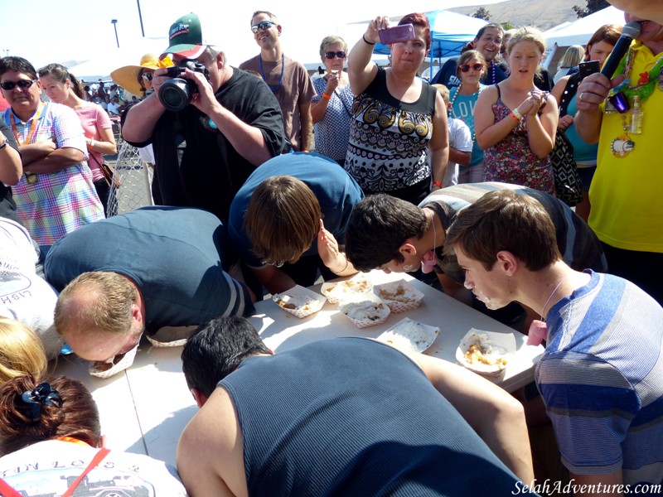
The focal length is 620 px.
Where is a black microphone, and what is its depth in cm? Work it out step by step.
Location: (621, 48)
Edge pixels: (605, 74), (636, 21)
Apparent span = sqrt((636 - 605)^2 + (74 - 21)^2) = 61 px
True span ≈ 19.7 cm
Depth = focal length * true span / apparent span = 620 * 19.7 / 61 = 200.2 cm
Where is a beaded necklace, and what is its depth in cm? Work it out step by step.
Location: (454, 100)
Edge pixels: (461, 81), (472, 142)
Apparent span = sqrt((472 - 461)^2 + (142 - 81)^2) = 62 px
True span ≈ 32.1 cm
Depth = focal length * true span / apparent span = 620 * 32.1 / 62 = 321.0 cm
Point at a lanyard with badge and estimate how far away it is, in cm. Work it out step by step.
Location: (29, 137)
Edge pixels: (29, 184), (39, 103)
Apparent span = sqrt((39 - 29)^2 + (184 - 103)^2) = 82 px
True span ≈ 32.8 cm
Depth = focal length * true span / apparent span = 620 * 32.8 / 82 = 248.0 cm
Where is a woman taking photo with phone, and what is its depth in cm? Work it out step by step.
Location: (570, 108)
Edge pixels: (575, 211), (602, 26)
Apparent span = sqrt((602 - 575)^2 + (211 - 26)^2) = 187 px
True span ≈ 84.0 cm
Depth = focal length * true span / apparent span = 620 * 84.0 / 187 = 278.5 cm
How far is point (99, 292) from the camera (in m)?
1.688
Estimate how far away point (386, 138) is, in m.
2.434
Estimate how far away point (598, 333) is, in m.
1.397
